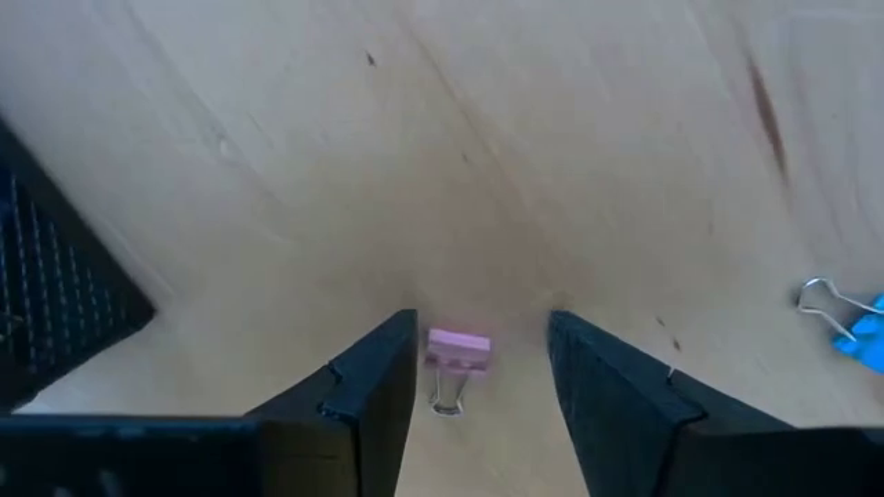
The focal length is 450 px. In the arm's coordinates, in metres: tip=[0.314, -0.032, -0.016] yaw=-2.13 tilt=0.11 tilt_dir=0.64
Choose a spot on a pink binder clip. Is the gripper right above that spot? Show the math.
Pink binder clip: at (453, 355)
Spot straight below the gripper: (487, 331)
Error right in the image ≈ -0.008 m
Error up in the image ≈ -0.005 m
Image right, in the arm's axes = (cos(yaw), sin(yaw)) = (cos(-2.13), sin(-2.13)) = (-0.531, -0.848)
Image up, in the arm's axes = (-sin(yaw), cos(yaw)) = (0.848, -0.531)
Move = error right × image right + error up × image up = -0.008 × (-0.531, -0.848) + (-0.005) × (0.848, -0.531) = (0.000, 0.009) m
Goal = tip + move = (0.314, -0.032) + (0.000, 0.009) = (0.314, -0.023) m
Length of the move = √(0.000² + 0.009²) = 0.009 m
Lined up (within 0.02 m)? 0.009 < 0.02, so yes
